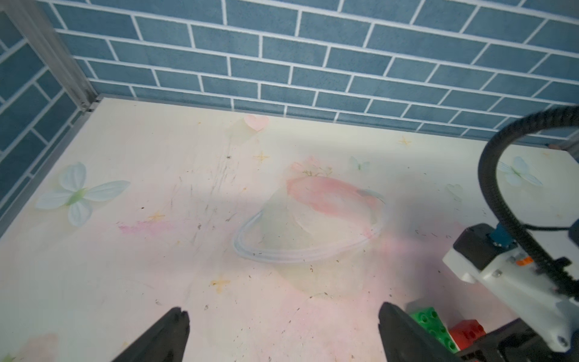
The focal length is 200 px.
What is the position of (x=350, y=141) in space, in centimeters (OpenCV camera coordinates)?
(14.3, -10.2, 42.7)

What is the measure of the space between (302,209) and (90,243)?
0.297 m

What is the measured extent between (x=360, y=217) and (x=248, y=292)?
205 millimetres

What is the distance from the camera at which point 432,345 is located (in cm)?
6.4

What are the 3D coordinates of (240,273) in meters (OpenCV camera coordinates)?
(-0.057, 0.100, 0.273)

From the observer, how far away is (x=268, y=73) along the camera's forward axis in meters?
0.403

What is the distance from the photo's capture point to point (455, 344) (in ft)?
0.827

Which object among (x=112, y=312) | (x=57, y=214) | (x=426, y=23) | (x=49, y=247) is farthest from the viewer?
(x=426, y=23)

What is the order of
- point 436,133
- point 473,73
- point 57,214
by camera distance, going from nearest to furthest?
point 57,214 < point 473,73 < point 436,133

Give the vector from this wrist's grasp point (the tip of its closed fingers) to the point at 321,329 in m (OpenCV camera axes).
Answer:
(0.048, 0.107, 0.156)

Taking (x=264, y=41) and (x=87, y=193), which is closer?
(x=87, y=193)

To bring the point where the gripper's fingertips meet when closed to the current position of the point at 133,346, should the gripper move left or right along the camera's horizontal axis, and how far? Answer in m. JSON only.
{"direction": "left", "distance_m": 0.052}

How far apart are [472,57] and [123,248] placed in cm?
63.8

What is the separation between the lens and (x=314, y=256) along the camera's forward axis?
0.296m

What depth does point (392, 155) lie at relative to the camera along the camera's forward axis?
419 mm

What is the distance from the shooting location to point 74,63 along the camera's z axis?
395 millimetres

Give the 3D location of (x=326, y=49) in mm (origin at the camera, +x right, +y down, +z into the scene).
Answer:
(78, -242, 364)

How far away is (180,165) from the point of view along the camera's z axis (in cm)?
35.0

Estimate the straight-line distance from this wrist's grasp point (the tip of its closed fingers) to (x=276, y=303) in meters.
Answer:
0.183

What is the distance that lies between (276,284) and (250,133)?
0.268 meters

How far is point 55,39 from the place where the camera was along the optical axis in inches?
14.16

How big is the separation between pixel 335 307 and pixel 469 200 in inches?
13.20

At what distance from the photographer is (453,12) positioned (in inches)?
12.51

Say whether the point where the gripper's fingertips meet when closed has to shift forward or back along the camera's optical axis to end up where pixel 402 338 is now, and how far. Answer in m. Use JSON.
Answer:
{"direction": "back", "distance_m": 0.023}

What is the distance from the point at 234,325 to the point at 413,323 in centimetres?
22.4

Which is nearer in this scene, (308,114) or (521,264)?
(521,264)

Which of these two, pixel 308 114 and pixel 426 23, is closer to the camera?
pixel 426 23
